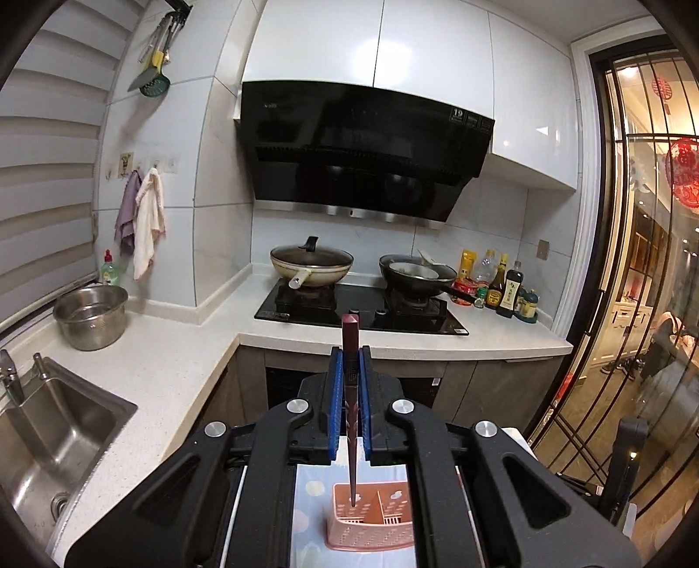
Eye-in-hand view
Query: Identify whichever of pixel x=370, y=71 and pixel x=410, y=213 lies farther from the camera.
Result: pixel x=410, y=213
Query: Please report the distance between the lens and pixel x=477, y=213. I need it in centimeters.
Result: 125
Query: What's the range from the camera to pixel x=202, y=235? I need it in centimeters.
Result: 71
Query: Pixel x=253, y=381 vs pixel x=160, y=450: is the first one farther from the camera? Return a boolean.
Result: True
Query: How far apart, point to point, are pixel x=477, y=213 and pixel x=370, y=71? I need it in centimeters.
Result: 89
